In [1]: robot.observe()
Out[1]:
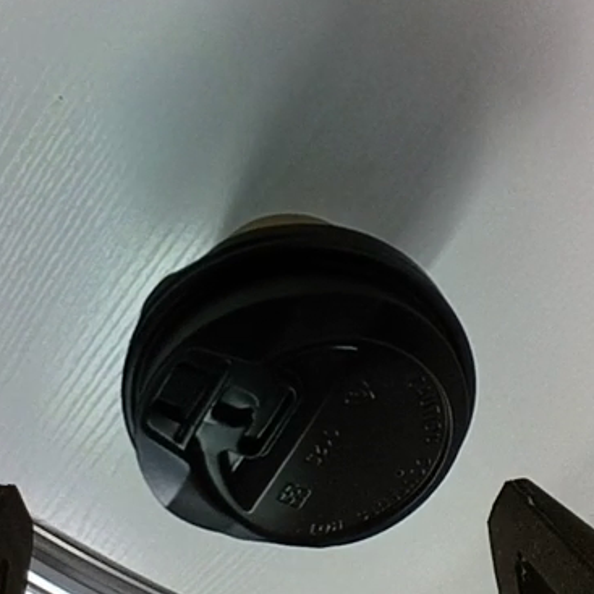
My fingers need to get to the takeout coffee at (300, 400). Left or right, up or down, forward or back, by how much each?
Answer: The fingertips will meet the takeout coffee at (300, 400) after a gripper-frame move of 1 centimetre to the right, 0 centimetres up and 3 centimetres forward.
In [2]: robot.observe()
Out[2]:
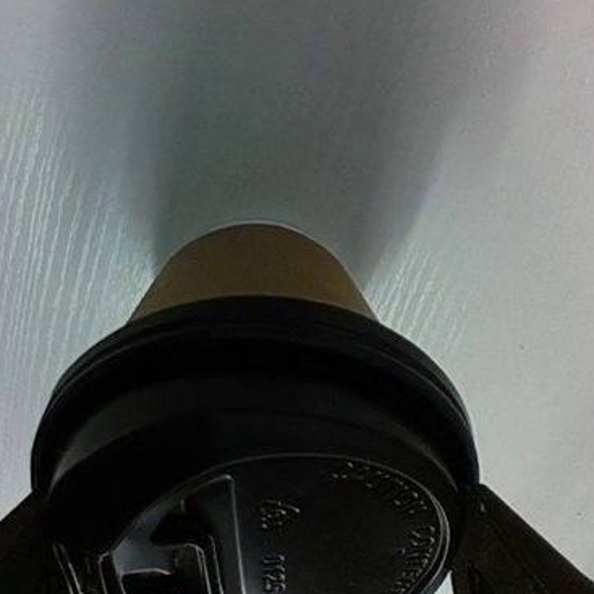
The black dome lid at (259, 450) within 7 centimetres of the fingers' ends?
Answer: Yes
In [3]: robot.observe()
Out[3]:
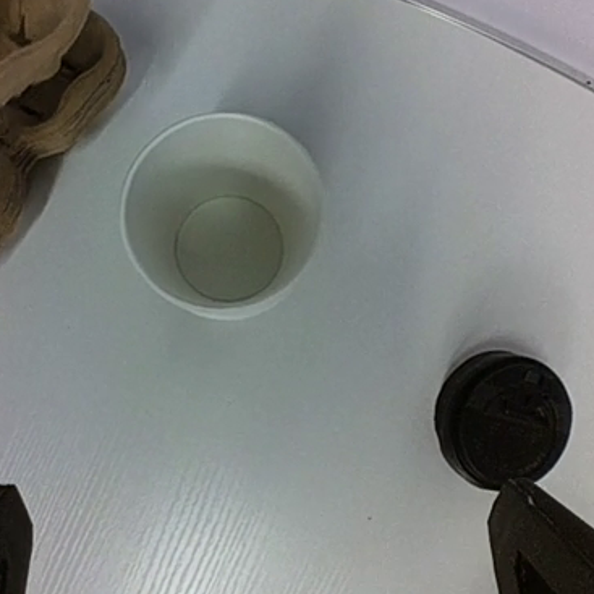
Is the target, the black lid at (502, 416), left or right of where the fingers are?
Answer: To bring the tool in line with the black lid at (502, 416), nudge it right.
